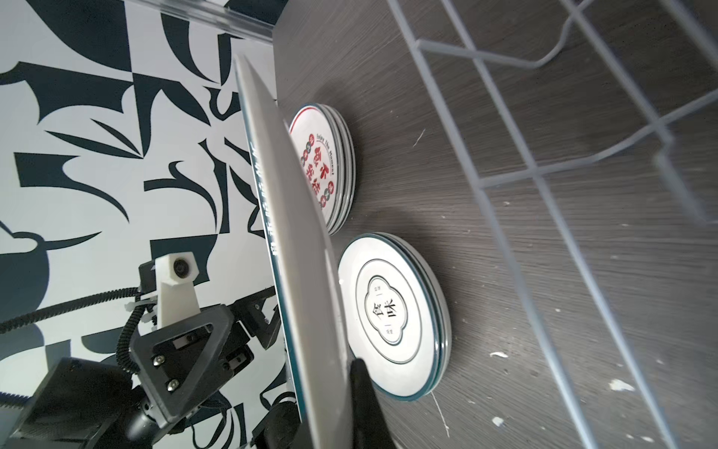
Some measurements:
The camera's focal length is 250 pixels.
Q: How far off is the spot at 512,428 from whoever took this picture? (in inches) Just the number.
A: 8.9
Q: So how far away from us is the spot at 104,106 in this picture? (in inches) Just the number.
A: 19.9
Q: Give me the depth of the spot at 404,152. (in inches) Just the number.
A: 12.0
Q: 14 inches — is the spot at 64,227 closer than that to the camera?
A: no
Q: Give me the range from the camera to the spot at 297,293. (in inches) Just the number.
A: 2.5
Q: What's the distance from my viewpoint to the spot at 482,426? (in inches) Just the number.
A: 9.8
Q: Estimate the distance between the camera and the spot at 216,310. (in inches) Just the number.
A: 8.6
Q: Please determine how far apart the spot at 64,227 and the spot at 104,106 are. (in inches) Just the number.
A: 9.3
